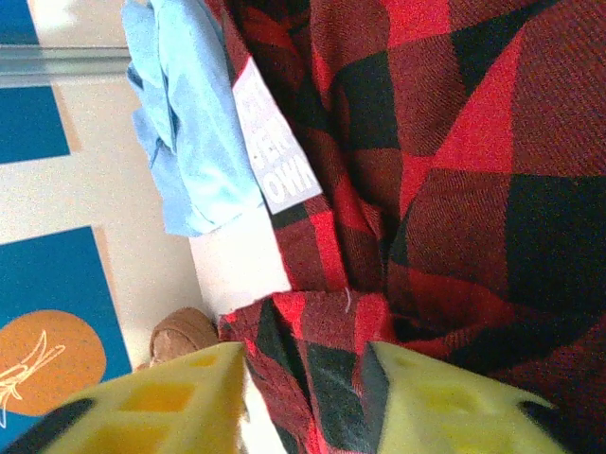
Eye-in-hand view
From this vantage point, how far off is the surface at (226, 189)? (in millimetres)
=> 293mm.
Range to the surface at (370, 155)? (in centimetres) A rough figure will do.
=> The depth is 17cm.
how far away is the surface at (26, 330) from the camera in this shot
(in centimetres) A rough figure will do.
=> I'd say 53cm.
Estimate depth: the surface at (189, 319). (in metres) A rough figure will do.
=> Roughly 0.53m from the viewpoint.
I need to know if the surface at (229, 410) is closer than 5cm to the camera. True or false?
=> false
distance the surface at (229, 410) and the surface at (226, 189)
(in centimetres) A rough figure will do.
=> About 23cm.
